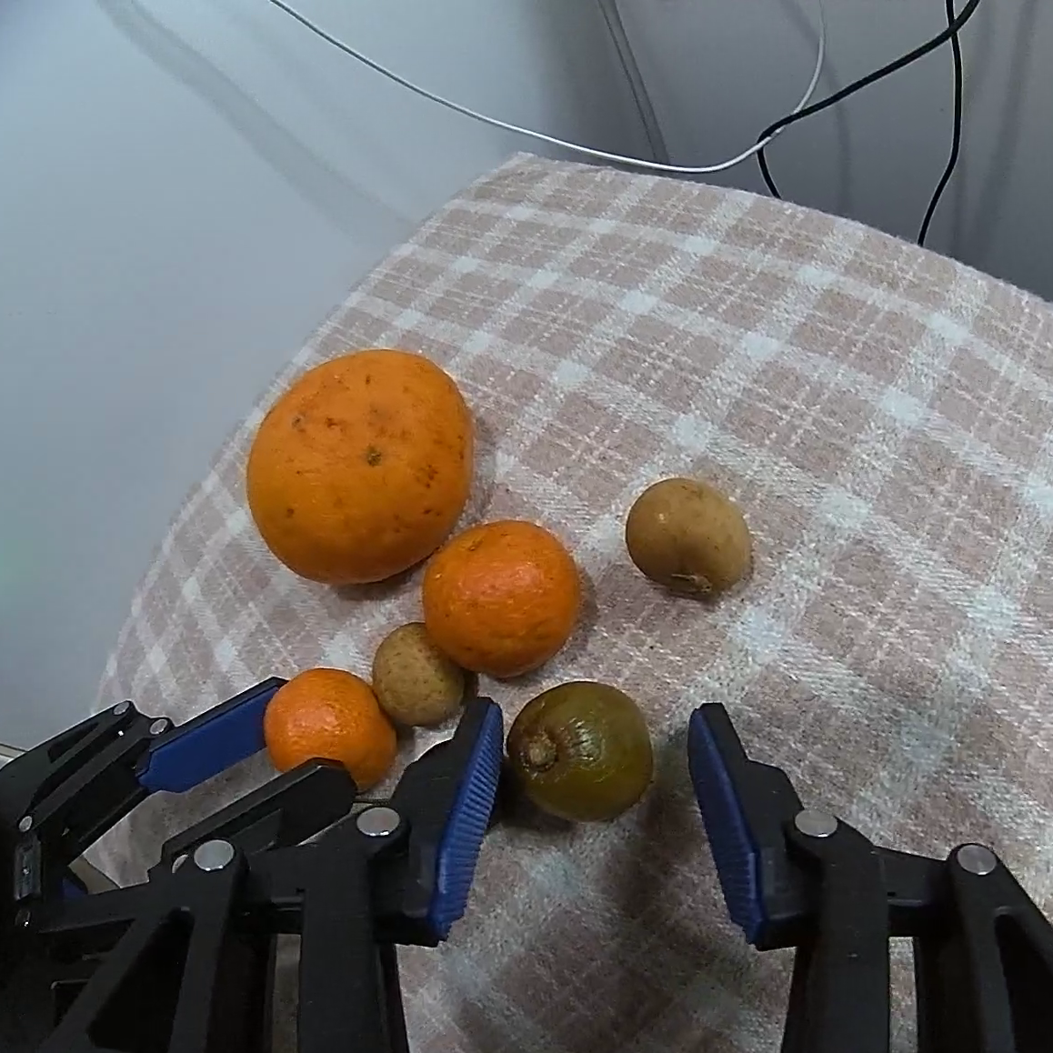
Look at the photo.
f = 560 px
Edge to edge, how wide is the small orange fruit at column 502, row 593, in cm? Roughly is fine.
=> I'd put it at 4 cm.
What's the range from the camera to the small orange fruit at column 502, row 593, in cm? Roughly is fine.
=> Estimated at 12 cm.
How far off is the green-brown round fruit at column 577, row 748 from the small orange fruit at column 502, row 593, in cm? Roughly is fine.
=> About 4 cm.
